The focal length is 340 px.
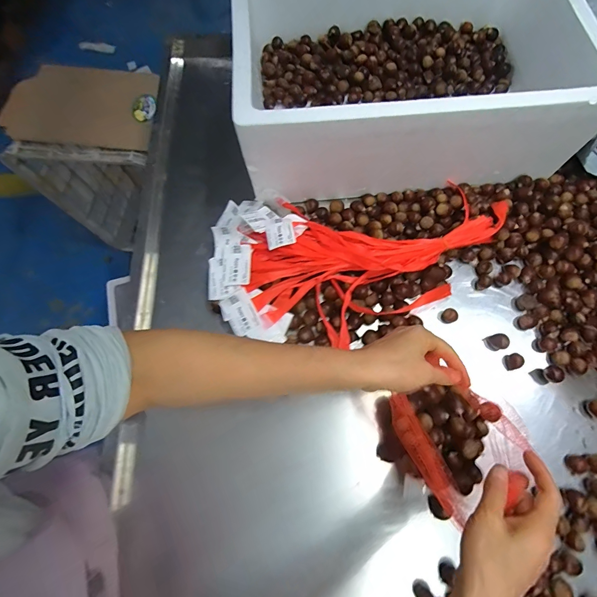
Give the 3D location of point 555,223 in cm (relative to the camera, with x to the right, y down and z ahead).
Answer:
(40.2, -11.8, 50.0)

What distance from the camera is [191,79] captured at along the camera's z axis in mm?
678

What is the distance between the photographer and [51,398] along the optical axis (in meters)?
0.242

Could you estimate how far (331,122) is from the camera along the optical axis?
0.390 meters

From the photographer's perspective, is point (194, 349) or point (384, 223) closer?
point (194, 349)

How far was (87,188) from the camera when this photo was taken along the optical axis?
125.3 centimetres

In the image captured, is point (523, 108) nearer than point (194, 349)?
No

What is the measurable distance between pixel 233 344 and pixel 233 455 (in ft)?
0.719

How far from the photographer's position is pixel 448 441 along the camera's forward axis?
1.323 feet

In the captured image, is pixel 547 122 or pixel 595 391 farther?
pixel 595 391

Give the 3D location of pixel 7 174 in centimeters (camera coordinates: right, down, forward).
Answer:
(-122.2, -53.1, 149.4)

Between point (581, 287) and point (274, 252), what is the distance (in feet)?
1.474

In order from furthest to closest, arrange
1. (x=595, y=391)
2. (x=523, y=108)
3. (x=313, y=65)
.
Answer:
(x=313, y=65), (x=595, y=391), (x=523, y=108)

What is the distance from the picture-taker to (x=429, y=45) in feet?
1.898

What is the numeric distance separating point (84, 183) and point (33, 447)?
49.70 inches

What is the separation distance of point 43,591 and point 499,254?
610mm

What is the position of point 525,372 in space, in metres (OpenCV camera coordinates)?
(0.331, 0.106, 0.485)

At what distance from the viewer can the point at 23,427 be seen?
0.746 feet

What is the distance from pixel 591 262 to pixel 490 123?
26.1 cm

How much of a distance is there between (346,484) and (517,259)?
1.368ft

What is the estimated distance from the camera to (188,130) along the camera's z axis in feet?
2.155

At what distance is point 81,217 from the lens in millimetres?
1217

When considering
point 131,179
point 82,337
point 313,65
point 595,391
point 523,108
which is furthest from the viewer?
point 131,179
